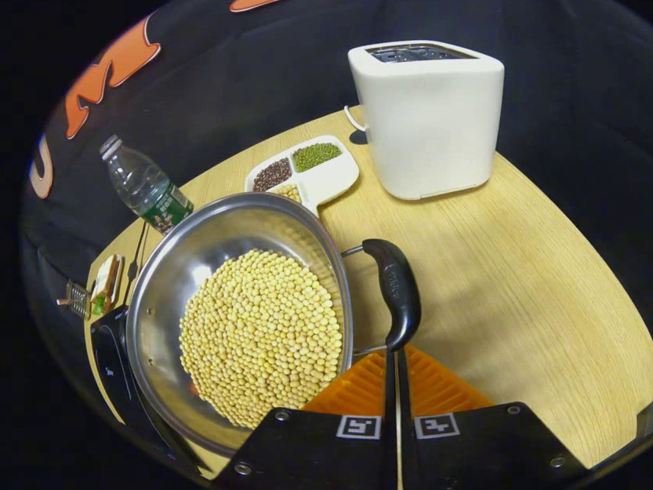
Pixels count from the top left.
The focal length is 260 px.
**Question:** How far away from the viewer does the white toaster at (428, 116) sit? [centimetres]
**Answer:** 15.3 cm

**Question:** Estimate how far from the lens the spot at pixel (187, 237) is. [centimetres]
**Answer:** 26.9 cm

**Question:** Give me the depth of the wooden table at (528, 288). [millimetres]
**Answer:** 149 mm

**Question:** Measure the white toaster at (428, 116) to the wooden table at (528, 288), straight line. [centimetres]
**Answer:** 17.5 cm

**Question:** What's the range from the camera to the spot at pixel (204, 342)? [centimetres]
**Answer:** 23.3 cm

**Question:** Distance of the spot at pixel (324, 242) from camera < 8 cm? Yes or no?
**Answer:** no

